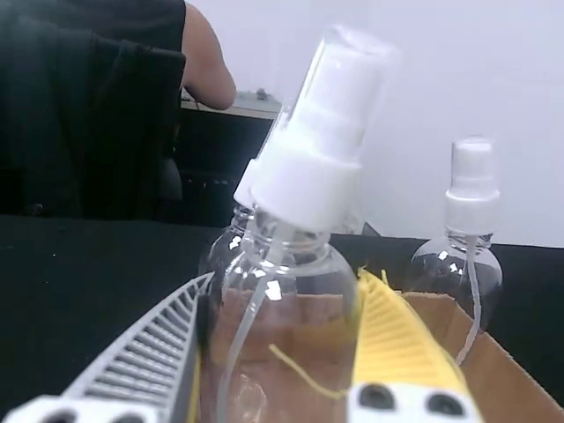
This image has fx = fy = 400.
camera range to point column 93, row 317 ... 0.25 m.
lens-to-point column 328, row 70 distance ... 0.09 m.
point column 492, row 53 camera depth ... 0.84 m.
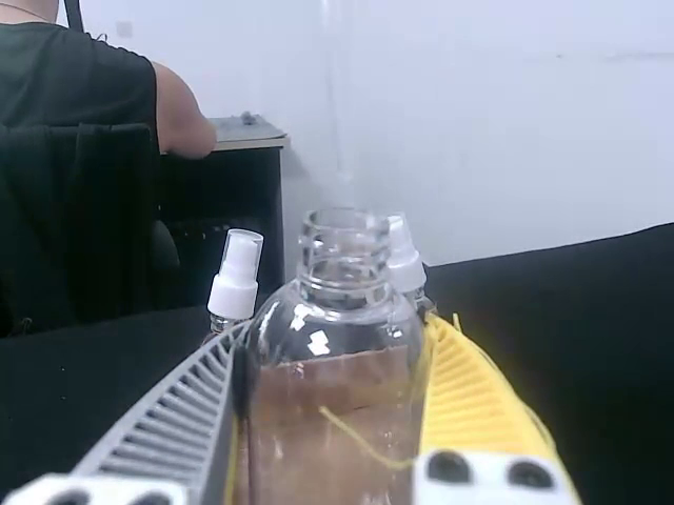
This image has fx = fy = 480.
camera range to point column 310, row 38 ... 1.63 m.
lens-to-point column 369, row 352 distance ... 0.10 m.
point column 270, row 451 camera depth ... 0.11 m.
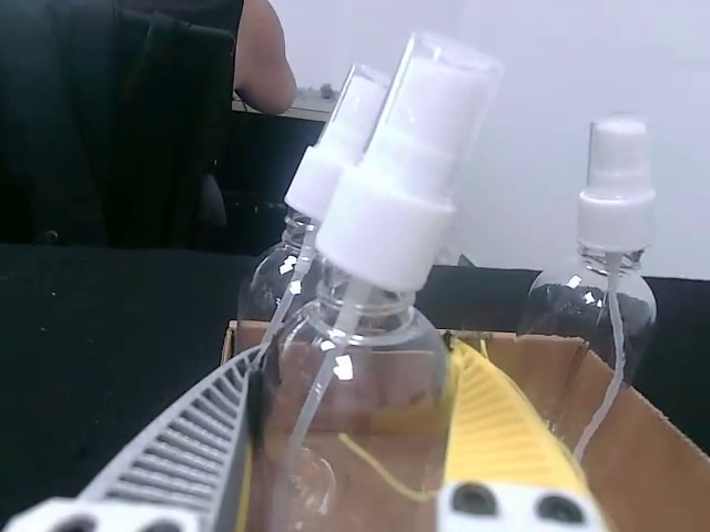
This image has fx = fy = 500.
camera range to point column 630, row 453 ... 0.19 m.
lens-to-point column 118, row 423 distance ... 0.21 m.
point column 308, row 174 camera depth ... 0.13 m.
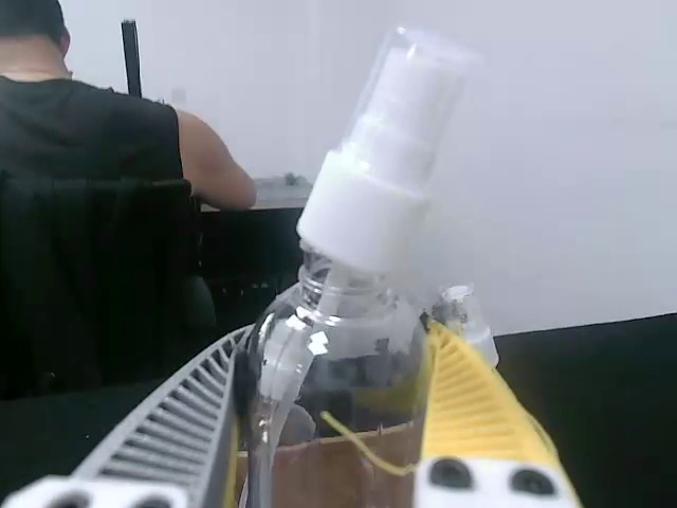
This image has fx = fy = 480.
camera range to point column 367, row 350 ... 0.10 m.
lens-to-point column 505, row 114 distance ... 1.00 m.
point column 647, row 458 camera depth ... 0.34 m.
